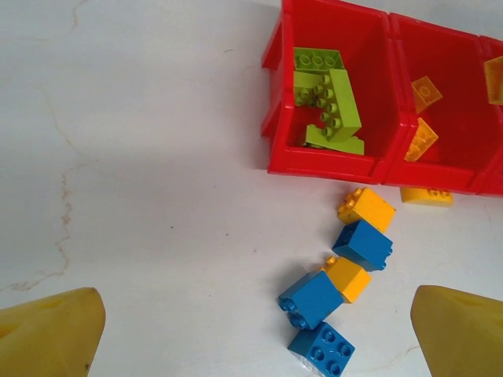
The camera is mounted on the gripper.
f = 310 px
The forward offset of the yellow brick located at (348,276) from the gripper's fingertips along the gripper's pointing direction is 14.2 cm.
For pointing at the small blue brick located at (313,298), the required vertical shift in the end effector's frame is down.
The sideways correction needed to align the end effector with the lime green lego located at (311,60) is 6.5 cm right.
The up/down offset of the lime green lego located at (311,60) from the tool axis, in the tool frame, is 5.1 cm up.
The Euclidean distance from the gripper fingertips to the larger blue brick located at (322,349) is 17.6 cm.
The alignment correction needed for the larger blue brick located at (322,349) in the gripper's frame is 5.2 cm right and 14.2 cm down.
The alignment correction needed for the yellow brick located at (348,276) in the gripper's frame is 8.2 cm right and 11.6 cm down.
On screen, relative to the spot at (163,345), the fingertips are higher.
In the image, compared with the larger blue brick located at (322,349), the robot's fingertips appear higher.
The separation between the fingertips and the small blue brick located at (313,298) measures 17.7 cm.
